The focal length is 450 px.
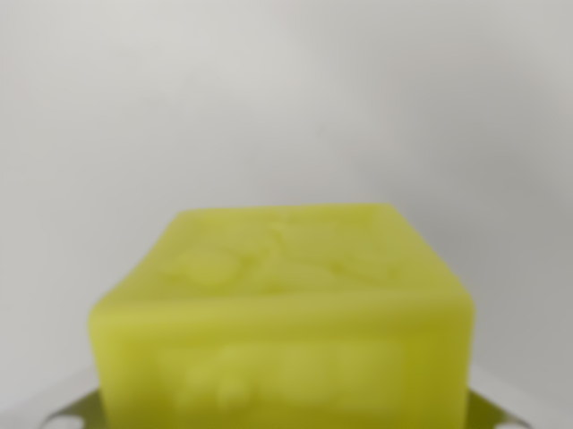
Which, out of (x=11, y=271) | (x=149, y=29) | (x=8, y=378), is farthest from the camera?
(x=8, y=378)

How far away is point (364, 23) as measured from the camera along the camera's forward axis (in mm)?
284

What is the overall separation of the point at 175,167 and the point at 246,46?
0.092 m

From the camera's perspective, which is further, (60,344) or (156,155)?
(60,344)

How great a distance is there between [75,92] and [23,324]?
0.176 meters

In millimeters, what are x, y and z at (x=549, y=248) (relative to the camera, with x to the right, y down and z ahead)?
(179, 23, 319)

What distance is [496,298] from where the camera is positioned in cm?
33.0

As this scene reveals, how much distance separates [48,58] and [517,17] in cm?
29.5

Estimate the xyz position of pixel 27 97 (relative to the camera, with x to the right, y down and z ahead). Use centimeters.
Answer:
(-17.3, -7.7, 29.6)

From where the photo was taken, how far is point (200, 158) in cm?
30.5

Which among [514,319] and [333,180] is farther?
[514,319]

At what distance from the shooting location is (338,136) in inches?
11.83

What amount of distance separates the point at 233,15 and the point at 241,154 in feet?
0.282

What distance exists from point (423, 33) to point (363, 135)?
0.072 m

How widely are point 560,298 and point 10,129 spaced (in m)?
0.398

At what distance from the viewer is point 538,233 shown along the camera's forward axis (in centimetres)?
31.7

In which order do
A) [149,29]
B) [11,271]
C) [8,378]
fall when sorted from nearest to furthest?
[149,29]
[11,271]
[8,378]

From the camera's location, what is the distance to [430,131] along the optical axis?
29.9 centimetres

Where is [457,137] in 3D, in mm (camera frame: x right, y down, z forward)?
(108, -52, 300)

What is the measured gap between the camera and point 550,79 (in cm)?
29.0

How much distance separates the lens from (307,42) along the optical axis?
0.287 meters

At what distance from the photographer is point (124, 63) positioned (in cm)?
29.1
